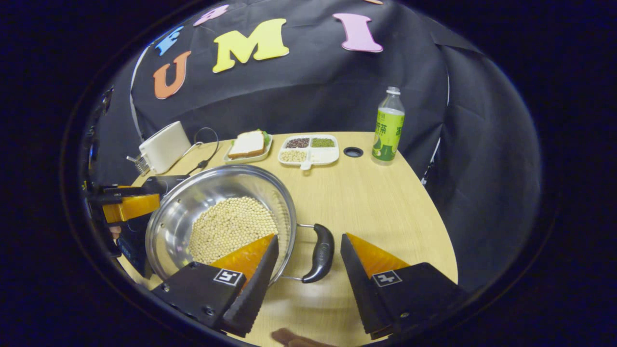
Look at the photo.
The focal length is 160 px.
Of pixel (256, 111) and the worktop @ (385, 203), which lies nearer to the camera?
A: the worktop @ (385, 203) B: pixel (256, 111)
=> A
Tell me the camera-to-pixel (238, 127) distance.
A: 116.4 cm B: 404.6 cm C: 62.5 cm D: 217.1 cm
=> C
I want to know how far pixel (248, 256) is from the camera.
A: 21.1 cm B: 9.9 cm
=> B
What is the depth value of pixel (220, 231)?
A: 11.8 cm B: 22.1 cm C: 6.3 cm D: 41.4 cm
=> B
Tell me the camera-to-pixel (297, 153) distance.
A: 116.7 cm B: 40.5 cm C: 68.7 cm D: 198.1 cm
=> B
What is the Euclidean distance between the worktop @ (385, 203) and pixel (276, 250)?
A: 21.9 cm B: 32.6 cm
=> A
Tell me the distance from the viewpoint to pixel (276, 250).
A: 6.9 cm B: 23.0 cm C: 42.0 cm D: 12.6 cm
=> D
